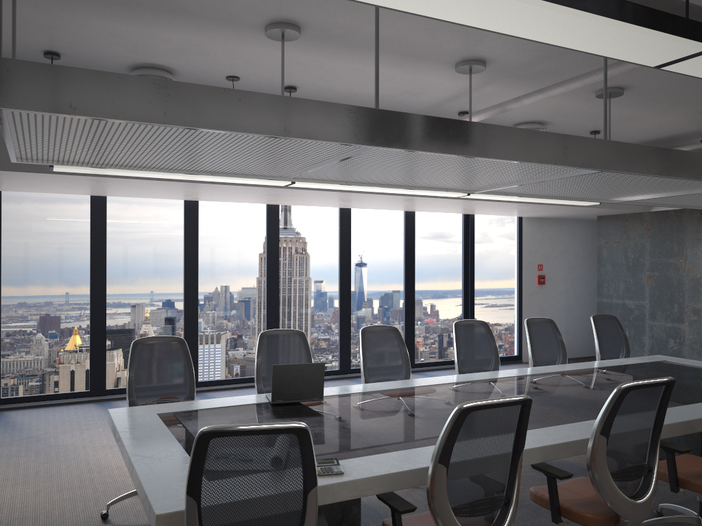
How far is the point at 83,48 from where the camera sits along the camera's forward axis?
4637mm

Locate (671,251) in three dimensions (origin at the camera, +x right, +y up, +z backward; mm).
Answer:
(4769, 179, -9045)

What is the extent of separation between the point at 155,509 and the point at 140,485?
1.11 feet

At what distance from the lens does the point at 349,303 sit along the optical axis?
919 centimetres

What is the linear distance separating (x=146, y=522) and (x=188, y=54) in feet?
11.3

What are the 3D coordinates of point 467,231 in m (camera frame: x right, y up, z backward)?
(1.95, 0.53, -10.20)

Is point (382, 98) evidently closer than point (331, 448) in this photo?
No

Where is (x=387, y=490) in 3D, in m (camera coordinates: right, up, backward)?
(0.17, -1.04, -2.78)

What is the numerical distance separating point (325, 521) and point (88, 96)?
198cm

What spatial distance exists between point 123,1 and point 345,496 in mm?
3206

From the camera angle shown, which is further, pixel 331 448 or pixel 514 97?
pixel 514 97

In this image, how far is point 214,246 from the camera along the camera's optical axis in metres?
8.27

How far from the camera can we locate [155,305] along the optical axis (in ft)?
26.0

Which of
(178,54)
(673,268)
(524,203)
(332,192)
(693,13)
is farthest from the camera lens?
(673,268)

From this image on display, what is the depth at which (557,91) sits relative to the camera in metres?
4.96

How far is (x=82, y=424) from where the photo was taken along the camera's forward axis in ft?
21.2

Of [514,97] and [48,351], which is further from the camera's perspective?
[48,351]

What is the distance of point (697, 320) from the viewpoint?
8685mm

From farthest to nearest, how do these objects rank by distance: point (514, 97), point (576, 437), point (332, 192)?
point (332, 192) → point (514, 97) → point (576, 437)

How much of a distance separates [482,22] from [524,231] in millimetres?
9195

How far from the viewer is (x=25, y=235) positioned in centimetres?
725

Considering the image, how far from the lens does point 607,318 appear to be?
6.70 m

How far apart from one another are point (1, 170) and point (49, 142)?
9.61 feet
